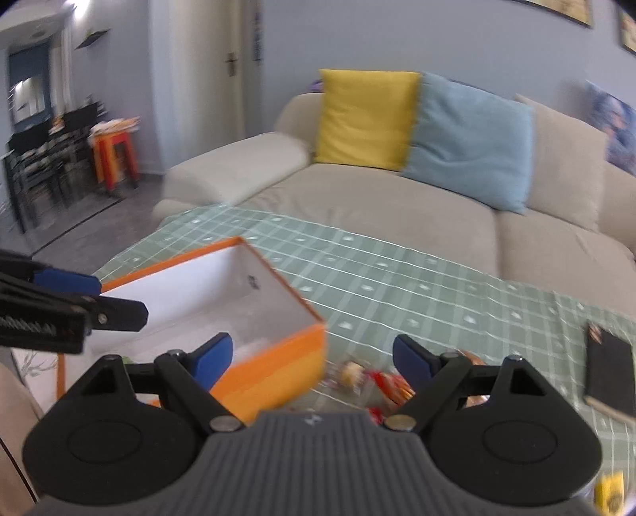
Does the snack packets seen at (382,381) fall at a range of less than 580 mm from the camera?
yes
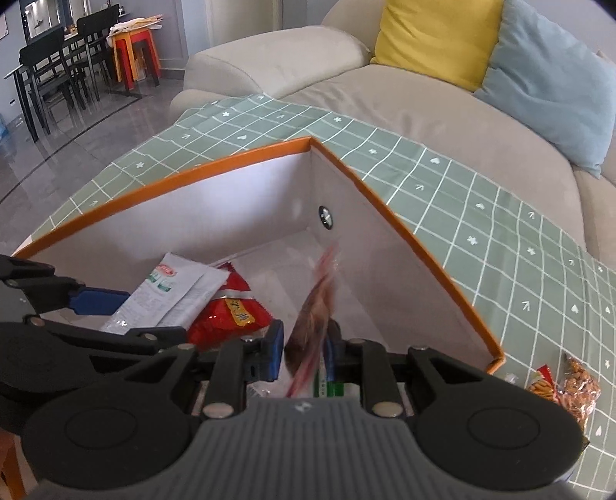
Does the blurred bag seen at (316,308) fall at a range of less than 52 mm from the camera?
no
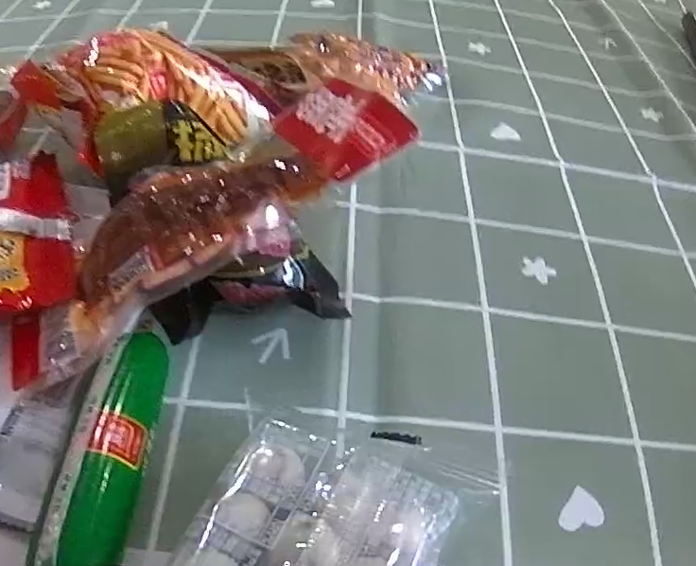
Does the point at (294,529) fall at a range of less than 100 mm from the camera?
no
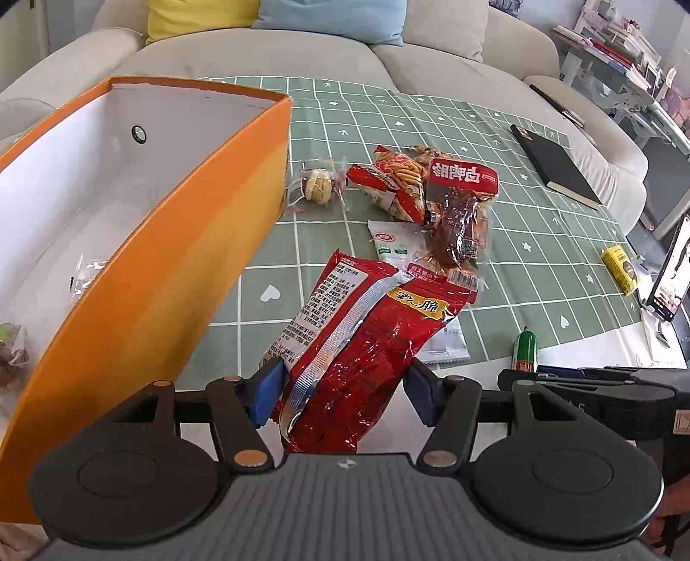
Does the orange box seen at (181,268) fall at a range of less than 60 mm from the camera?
no
